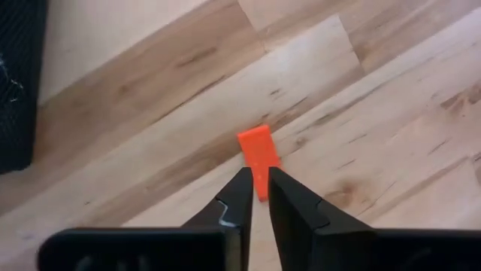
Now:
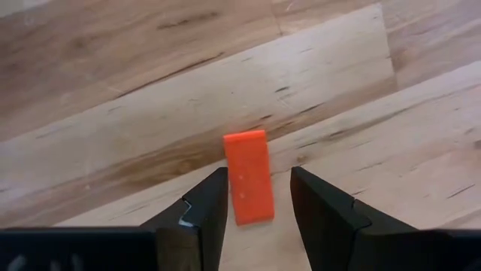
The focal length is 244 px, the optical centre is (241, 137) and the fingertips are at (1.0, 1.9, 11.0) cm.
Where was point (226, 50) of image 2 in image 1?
[226, 73]
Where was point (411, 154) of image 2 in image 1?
[389, 123]
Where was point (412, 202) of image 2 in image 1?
[399, 163]
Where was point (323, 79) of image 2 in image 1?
[304, 78]
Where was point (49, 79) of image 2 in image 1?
[108, 116]
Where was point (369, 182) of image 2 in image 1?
[358, 152]
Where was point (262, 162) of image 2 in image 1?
[270, 150]
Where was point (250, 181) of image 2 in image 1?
[263, 166]
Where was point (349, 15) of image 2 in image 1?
[314, 27]
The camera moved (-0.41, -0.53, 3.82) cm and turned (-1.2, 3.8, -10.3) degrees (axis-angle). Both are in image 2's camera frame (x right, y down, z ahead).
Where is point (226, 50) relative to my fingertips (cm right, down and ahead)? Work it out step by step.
Match in image 1: (226, 73)
Lens distortion: small
Without the rotation = (226, 73) rotated by (1.2, -3.8, 10.3) degrees = (222, 64)
Disparity in y = 64 - 50 = 14 px
Pixels from centre = 64 - 137 = -73 px
Depth = (focal length · move down - pixels from centre · move ahead) / disparity = (244 · (-0.53) - (-73) · 3.82) / 14 = (-129.32 - (-278.86)) / 14 = 149.54 / 14 = 10.7 cm
Right of the camera = (x - centre x) · depth / focal length = (226 - 241) · 10.7 / 244 = -0.7 cm
Down from the camera = (y - centre y) · depth / focal length = (50 - 137) · 10.7 / 244 = -3.8 cm
Offset = (right, down, depth) - fingertips = (-0.7, -3.8, 10.7) - (1.0, 1.9, 11.0) = (-1.7, -5.7, -0.3) cm
Between the fingers? no
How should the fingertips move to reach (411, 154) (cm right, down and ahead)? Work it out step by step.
Match in image 1: (389, 123)
Lens distortion: small
Without the rotation = (389, 123) rotated by (1.2, -3.8, 10.3) degrees = (368, 143)
Disparity in x = 368 - 411 = -43 px
Pixels from centre = 368 - 241 = 127 px
Depth = (focal length · move right - pixels from centre · move ahead) / disparity = (244 · (-0.41) - 127 · 3.82) / (-43) = (-100.04 - 485.14) / (-43) = -585.18 / (-43) = 13.6 cm
Right of the camera = (x - centre x) · depth / focal length = (411 - 241) · 13.6 / 244 = 9.5 cm
Down from the camera = (y - centre y) · depth / focal length = (154 - 137) · 13.6 / 244 = 0.9 cm
Offset = (right, down, depth) - fingertips = (9.5, 0.9, 13.6) - (1.0, 1.9, 11.0) = (8.5, -1.0, 2.6) cm
Between the fingers? no
